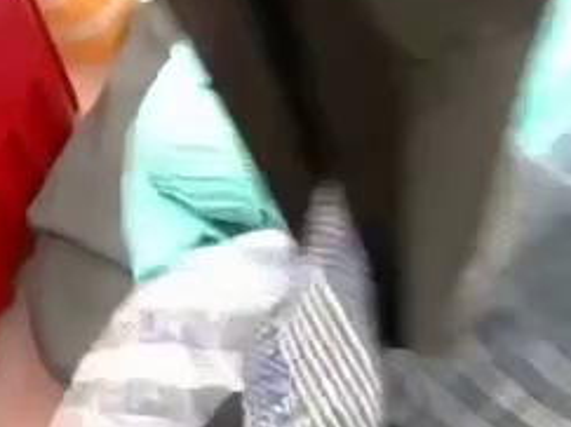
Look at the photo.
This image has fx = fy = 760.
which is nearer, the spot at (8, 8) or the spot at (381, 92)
The spot at (381, 92)

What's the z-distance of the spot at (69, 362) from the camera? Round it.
31 cm

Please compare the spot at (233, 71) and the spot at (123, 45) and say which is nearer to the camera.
The spot at (233, 71)

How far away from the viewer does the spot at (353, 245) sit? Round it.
9 cm

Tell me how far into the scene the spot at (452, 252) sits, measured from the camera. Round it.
9 cm

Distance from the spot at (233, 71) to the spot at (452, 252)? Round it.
3 cm

